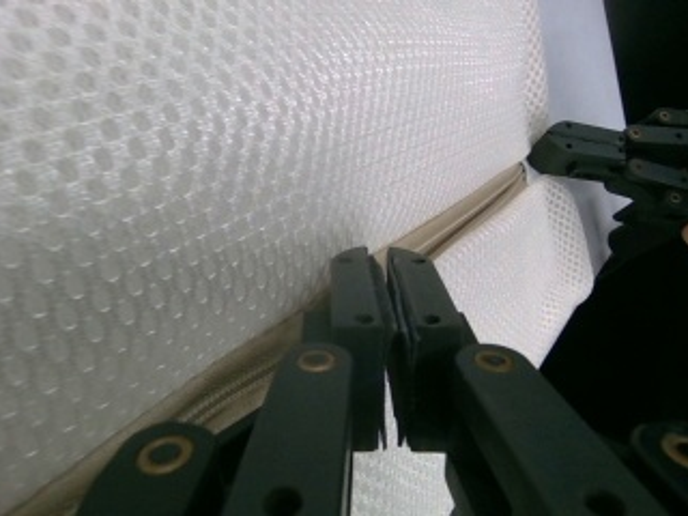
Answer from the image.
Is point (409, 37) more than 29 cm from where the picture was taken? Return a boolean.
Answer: False
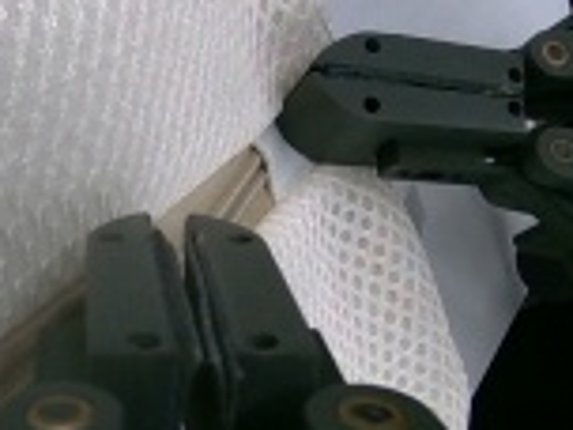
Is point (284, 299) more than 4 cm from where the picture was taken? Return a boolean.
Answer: True
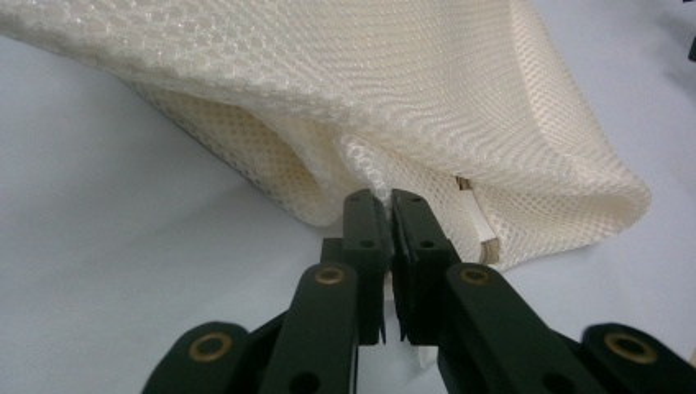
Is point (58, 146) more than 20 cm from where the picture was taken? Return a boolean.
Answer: False
